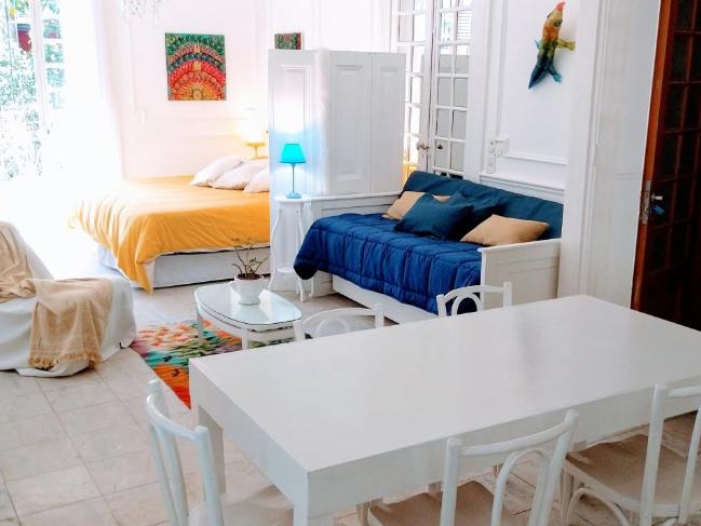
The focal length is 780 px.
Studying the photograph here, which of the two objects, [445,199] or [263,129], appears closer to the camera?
[445,199]

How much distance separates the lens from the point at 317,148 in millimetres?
5915

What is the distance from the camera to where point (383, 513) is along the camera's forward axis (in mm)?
2185

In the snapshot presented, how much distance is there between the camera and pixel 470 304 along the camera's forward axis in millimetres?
4492

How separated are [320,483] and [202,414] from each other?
2.23 feet

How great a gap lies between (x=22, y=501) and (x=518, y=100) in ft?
12.7

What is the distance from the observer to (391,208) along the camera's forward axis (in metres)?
5.84

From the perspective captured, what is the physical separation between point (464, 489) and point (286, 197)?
3874 millimetres

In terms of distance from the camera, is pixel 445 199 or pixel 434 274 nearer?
pixel 434 274

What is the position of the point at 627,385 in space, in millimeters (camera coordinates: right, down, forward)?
(795, 351, 2233)

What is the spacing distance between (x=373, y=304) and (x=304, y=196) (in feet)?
3.55

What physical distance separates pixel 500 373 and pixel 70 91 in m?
6.56

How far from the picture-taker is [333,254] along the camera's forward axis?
5.54 meters

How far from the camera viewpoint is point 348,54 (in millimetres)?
5745

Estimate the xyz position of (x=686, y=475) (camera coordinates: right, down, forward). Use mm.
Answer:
(957, 606, 2210)

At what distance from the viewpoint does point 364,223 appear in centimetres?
562

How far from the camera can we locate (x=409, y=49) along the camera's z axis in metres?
6.38

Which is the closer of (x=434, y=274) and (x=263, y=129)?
(x=434, y=274)

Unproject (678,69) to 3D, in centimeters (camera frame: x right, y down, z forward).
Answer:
(157, -92, 370)

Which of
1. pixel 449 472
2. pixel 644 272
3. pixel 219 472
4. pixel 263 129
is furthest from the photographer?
pixel 263 129

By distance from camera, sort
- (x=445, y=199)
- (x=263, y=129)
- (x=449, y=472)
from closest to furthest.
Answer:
(x=449, y=472) → (x=445, y=199) → (x=263, y=129)

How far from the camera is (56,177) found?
25.4ft

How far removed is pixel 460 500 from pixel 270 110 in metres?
4.18
